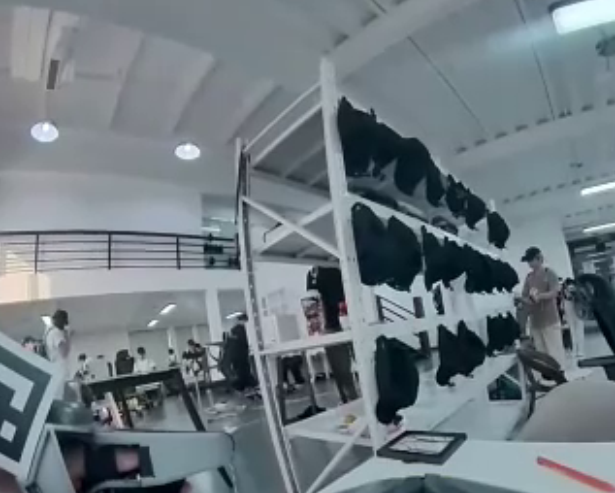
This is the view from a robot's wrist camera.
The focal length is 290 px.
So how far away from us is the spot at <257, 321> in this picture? Somewhere near 1.24 m.
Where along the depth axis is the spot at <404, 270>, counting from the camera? Close to 0.93 m.
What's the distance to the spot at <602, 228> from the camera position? The depth is 3.26 m.
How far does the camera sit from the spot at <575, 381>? It's about 0.46 m away.
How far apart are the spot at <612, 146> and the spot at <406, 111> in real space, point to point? Just about 2.61 m.
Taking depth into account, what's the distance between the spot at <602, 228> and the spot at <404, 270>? It comes to 4.92 m.
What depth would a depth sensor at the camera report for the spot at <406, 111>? 2.57 m, roughly.
